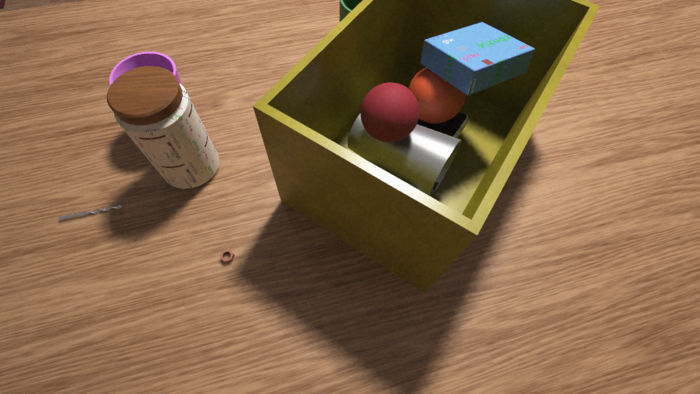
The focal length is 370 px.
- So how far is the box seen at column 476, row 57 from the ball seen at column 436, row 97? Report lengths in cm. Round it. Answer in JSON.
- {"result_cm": 6}
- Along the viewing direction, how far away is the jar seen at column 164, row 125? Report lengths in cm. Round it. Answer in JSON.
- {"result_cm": 35}
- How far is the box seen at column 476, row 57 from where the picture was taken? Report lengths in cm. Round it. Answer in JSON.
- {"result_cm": 37}
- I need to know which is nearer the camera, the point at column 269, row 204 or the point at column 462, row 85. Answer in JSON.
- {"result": "point at column 462, row 85"}
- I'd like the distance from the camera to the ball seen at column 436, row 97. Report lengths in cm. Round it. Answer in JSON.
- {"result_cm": 40}
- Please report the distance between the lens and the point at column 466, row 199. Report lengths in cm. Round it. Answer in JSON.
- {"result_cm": 46}
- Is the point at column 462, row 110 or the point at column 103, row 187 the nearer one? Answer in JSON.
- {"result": "point at column 103, row 187"}
